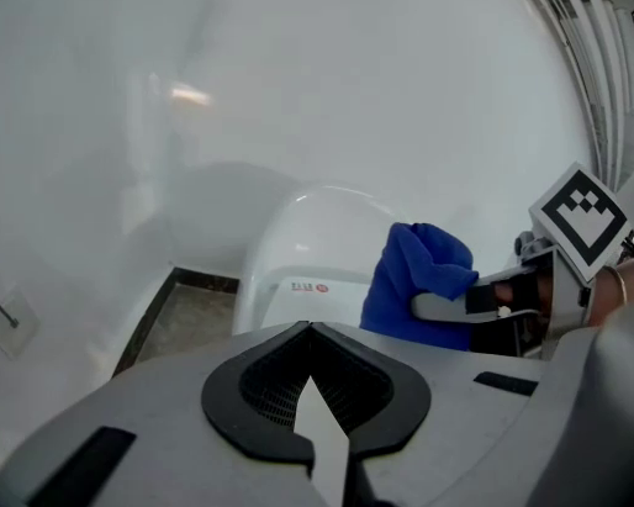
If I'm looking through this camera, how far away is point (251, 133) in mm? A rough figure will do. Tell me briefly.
Around 496 mm.
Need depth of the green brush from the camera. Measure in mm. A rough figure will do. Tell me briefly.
No green brush in view, so I can't say.
